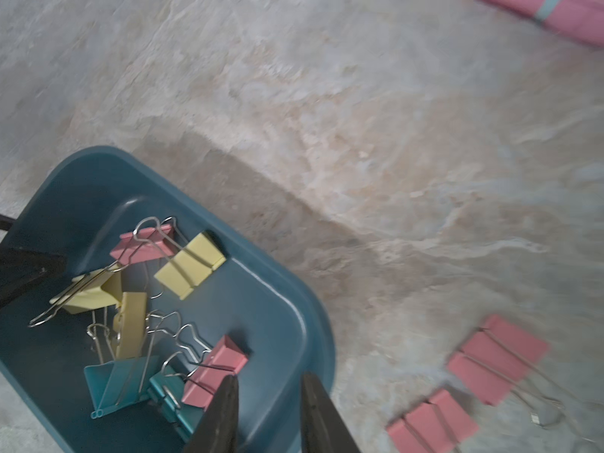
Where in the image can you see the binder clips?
(191,270)

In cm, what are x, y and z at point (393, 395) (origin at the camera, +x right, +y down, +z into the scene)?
(6.7, 11.8, 19.5)

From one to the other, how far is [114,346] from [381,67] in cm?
33.7

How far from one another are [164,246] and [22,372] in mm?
123

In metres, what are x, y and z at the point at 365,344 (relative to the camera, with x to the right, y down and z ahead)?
(0.048, 0.086, 0.203)

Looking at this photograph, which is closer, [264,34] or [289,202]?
[289,202]

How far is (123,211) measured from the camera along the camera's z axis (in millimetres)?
227

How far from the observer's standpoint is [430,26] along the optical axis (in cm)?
26.2

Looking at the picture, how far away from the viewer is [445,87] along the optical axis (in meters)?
0.248

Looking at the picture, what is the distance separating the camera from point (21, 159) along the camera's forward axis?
0.838 ft

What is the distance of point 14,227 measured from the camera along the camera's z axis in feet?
0.544

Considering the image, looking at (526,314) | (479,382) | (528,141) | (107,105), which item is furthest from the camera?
(107,105)

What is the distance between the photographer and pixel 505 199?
22.4 centimetres

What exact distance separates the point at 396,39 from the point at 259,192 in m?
0.187

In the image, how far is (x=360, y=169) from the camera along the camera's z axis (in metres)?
0.234

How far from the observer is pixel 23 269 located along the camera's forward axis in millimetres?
175

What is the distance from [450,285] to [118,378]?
0.254 metres

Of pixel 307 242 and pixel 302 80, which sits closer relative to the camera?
pixel 307 242
